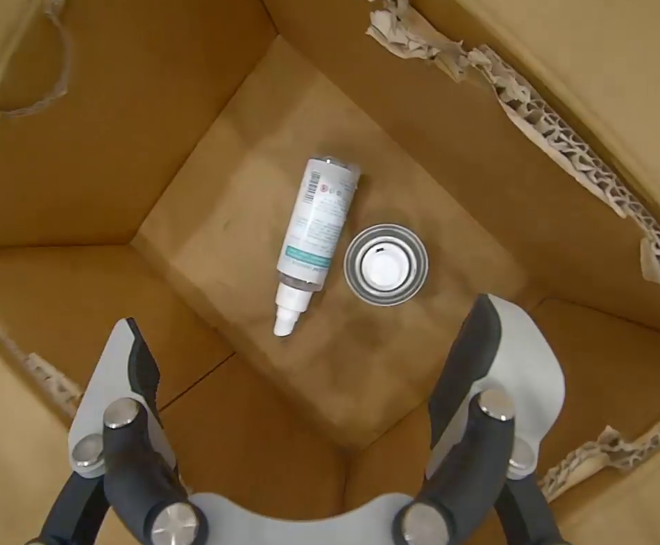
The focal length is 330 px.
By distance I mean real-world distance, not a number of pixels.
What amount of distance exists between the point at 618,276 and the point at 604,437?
70mm

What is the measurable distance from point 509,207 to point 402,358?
15.1 centimetres

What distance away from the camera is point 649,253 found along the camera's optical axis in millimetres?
112

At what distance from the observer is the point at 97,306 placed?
0.22 meters

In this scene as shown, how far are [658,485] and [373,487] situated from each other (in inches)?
6.87

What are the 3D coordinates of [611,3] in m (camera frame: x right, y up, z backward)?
(0.087, 0.083, -0.099)

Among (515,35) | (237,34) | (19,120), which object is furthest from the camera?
(237,34)

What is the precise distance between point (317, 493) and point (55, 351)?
7.82 inches

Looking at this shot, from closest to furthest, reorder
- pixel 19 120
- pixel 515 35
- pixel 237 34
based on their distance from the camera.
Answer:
pixel 515 35
pixel 19 120
pixel 237 34

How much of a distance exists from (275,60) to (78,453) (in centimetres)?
29.3

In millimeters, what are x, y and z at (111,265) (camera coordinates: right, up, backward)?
(-180, 4, -263)

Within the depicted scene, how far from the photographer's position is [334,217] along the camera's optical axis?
24.6 cm

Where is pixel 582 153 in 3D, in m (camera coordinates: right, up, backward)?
(0.083, 0.039, -0.110)

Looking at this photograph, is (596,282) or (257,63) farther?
(257,63)

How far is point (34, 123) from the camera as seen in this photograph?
0.16m

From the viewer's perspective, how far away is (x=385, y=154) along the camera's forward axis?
0.27 meters

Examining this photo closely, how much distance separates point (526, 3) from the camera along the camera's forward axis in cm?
10.4

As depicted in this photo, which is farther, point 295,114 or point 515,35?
point 295,114

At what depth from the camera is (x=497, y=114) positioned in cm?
12.5

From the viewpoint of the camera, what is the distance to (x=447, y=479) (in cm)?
6.7

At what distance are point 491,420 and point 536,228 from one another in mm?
145

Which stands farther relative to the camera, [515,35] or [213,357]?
[213,357]

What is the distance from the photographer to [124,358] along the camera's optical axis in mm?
95
